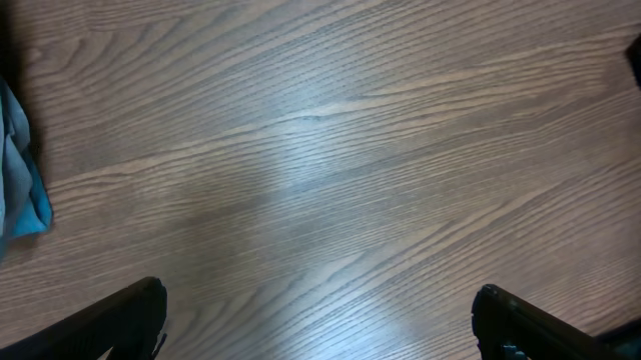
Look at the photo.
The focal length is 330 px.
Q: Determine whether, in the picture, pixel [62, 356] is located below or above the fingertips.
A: Pixel [62, 356] appears below the fingertips in the picture.
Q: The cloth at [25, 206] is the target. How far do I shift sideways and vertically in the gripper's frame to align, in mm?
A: The gripper should go 251 millimeters left and 67 millimeters down.
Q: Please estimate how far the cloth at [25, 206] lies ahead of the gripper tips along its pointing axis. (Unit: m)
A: That'd be 0.164 meters.
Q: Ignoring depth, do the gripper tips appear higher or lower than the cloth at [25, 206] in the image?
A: The gripper tips are lower in the image.
